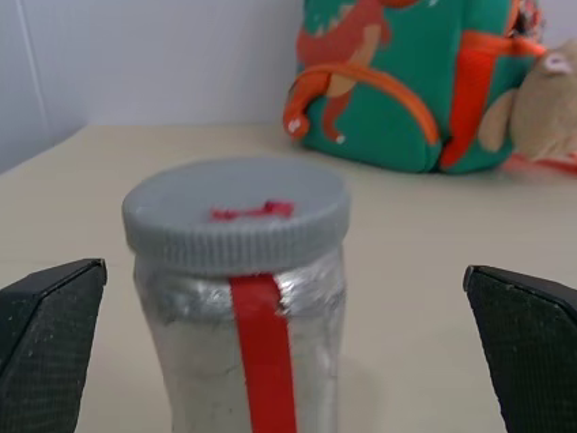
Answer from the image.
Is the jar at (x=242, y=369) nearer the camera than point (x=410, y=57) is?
Yes.
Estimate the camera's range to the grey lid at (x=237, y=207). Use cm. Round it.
About 10 cm from the camera.
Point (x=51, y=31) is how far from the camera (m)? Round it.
Estimated at 0.67 m.
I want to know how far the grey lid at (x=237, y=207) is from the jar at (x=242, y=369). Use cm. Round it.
Somewhere around 3 cm.
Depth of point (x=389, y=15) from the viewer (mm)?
Around 440 mm.
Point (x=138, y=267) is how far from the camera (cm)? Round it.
Around 10 cm.
